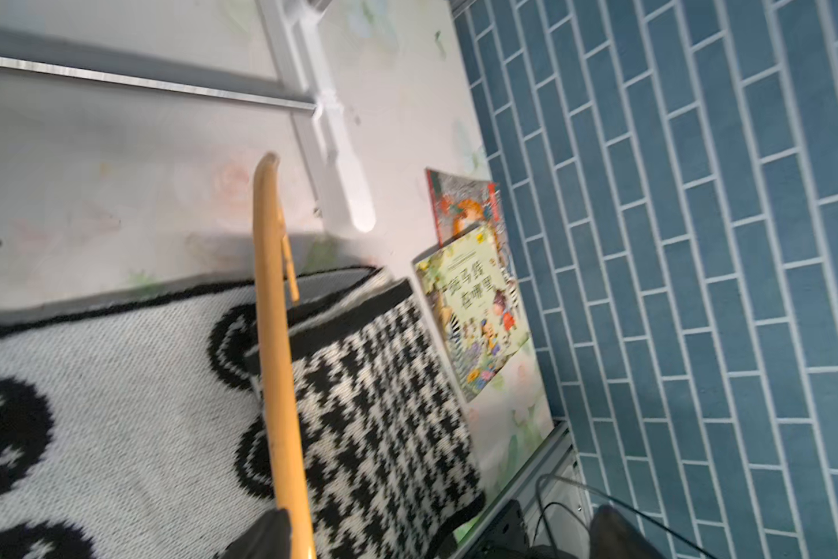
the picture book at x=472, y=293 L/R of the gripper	Right.
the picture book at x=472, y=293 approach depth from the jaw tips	41.4 cm.
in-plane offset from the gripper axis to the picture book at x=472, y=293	Right 4.6 cm / down 15.6 cm.
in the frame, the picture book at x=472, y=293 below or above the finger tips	Above.
